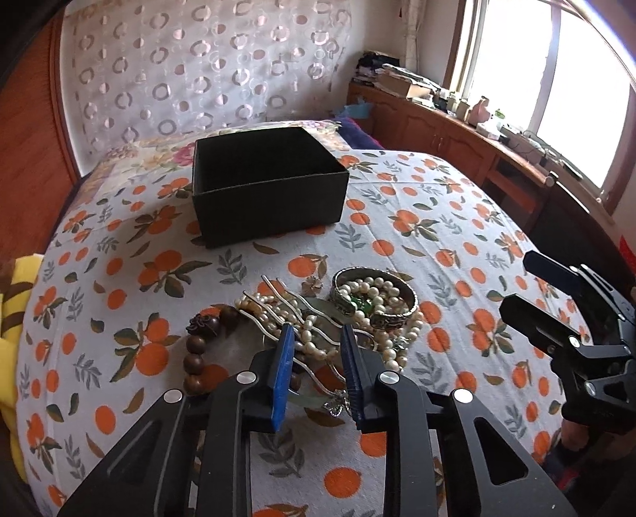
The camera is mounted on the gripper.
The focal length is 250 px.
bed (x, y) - (437, 239)
